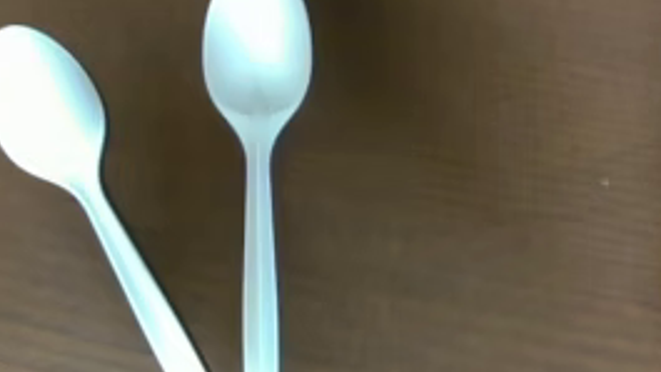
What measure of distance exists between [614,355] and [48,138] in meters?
0.203

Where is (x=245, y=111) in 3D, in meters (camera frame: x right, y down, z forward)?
(-0.029, -0.025, 0.274)

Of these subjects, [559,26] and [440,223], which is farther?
[559,26]

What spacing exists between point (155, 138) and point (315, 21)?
0.232 ft

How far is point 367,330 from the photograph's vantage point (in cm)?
27.1

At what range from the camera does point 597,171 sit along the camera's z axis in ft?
0.958

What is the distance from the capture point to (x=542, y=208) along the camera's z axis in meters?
0.287

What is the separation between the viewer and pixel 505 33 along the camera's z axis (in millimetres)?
299

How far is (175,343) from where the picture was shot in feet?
0.857

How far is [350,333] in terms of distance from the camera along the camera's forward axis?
27.0cm

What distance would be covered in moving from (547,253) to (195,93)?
0.435ft

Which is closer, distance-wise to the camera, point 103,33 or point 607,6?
point 103,33

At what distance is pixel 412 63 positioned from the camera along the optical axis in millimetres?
292

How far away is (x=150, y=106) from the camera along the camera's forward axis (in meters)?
0.278

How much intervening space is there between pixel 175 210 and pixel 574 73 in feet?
0.492

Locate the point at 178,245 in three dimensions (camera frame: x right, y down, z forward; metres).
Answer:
(-0.051, 0.020, 0.269)

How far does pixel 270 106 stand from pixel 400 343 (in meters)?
0.090

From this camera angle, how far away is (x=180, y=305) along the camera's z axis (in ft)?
0.870

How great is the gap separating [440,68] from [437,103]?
1.3 centimetres

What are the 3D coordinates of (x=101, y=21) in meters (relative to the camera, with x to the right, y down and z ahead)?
(-0.082, -0.058, 0.282)

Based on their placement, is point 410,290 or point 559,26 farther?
point 559,26
